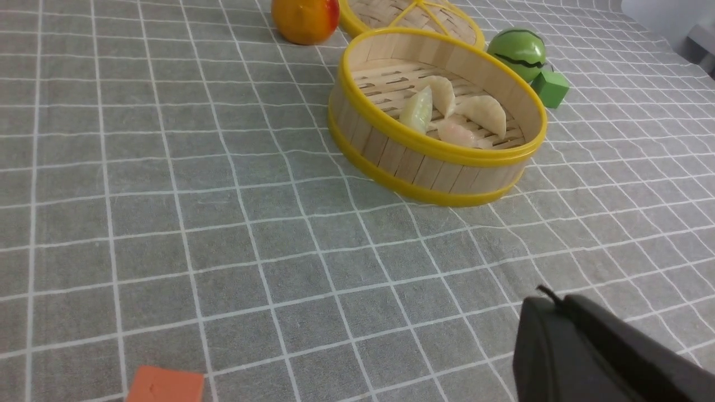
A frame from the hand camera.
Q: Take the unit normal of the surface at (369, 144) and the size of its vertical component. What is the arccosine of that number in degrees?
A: ~85 degrees
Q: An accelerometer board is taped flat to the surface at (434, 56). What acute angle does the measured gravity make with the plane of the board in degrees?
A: ~15 degrees
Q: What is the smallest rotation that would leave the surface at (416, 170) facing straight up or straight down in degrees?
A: ~83 degrees
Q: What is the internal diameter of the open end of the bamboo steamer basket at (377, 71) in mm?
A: ~207 millimetres
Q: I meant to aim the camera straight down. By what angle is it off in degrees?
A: ~49 degrees
